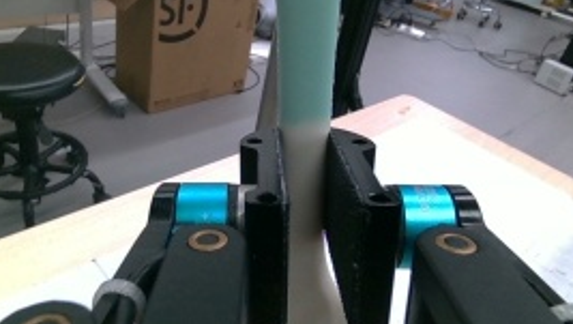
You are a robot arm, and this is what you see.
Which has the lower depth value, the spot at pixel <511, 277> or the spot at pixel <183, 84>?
The spot at pixel <511, 277>.
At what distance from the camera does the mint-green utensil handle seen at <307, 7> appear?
About 8 cm.
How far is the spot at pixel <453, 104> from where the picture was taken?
About 269 cm.
